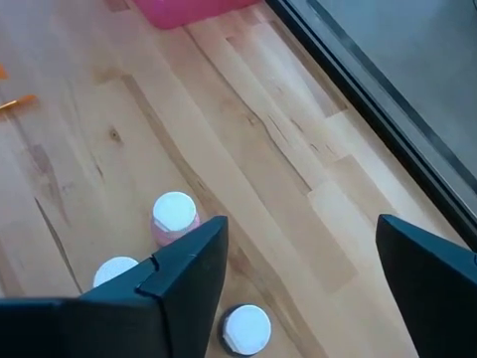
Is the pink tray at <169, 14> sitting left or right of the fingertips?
Going by the photo, left.
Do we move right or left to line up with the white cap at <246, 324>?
left
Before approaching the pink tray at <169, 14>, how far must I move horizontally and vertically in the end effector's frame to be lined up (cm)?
Move the gripper 14.9 centimetres left and 10.3 centimetres up.
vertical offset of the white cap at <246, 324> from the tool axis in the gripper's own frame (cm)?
Move the gripper 9.3 centimetres down.
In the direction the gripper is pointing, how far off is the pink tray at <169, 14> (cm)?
The pink tray at <169, 14> is 35.1 centimetres ahead.
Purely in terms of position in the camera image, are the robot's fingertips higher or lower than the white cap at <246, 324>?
The robot's fingertips are higher in the camera image.
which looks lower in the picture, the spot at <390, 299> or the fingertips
The spot at <390, 299> is lower in the picture.
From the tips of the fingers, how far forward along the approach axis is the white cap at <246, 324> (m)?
0.051 metres ahead.
